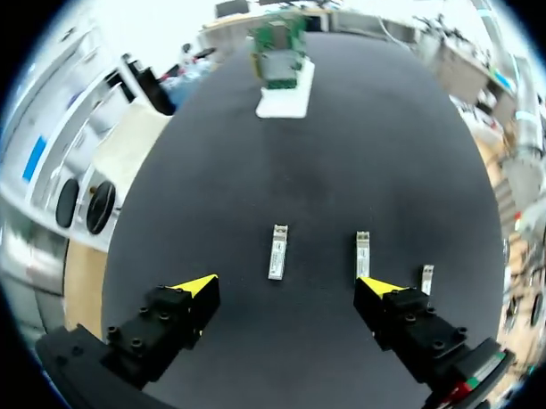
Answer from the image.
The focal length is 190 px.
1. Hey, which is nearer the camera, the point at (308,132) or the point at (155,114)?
point at (308,132)
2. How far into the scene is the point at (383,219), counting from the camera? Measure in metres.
0.183
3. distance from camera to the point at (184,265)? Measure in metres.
0.202
